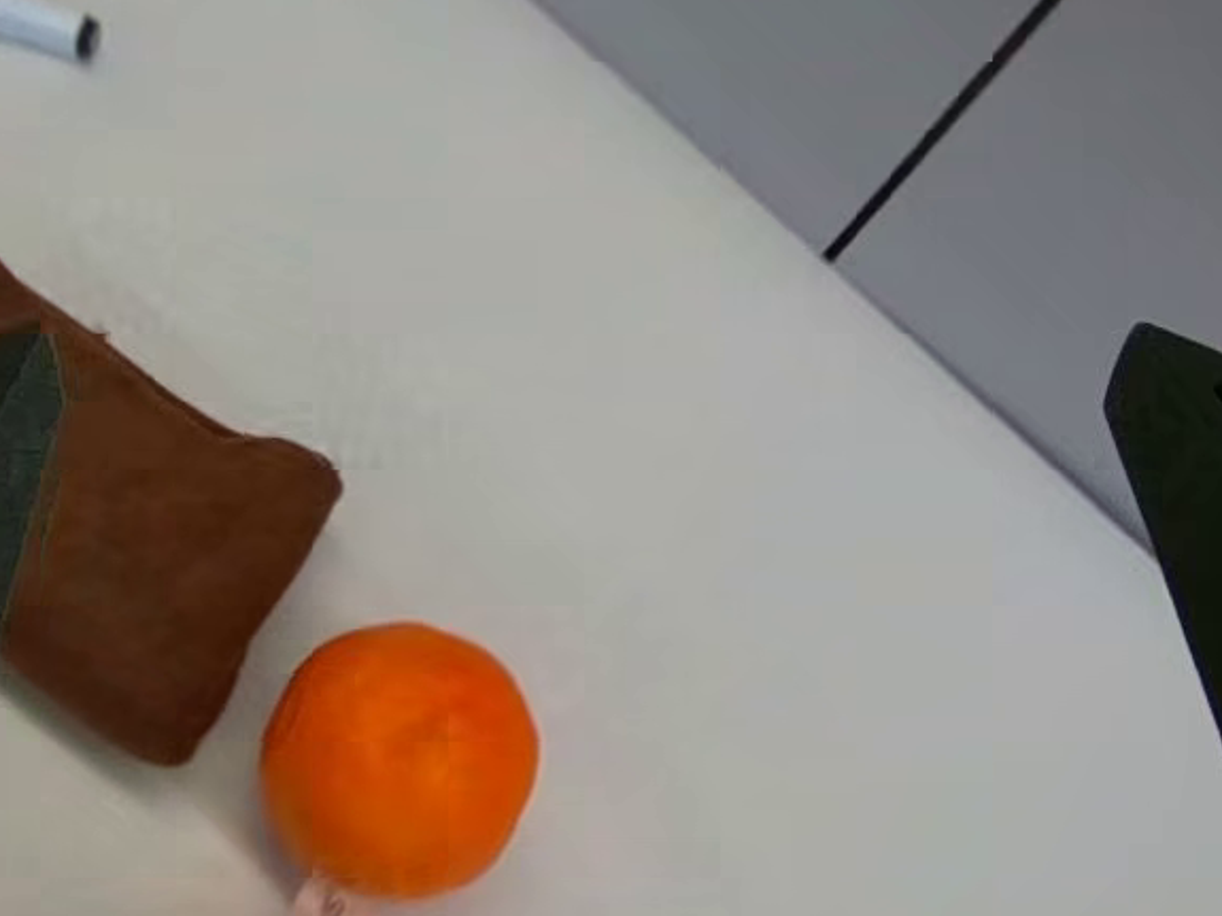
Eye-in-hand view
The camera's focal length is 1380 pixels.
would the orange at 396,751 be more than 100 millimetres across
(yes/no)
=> No
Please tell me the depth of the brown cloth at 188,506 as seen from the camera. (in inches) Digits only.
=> 15.9
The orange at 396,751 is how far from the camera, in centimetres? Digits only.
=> 35.6
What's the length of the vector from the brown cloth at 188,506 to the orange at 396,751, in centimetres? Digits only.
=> 9.9
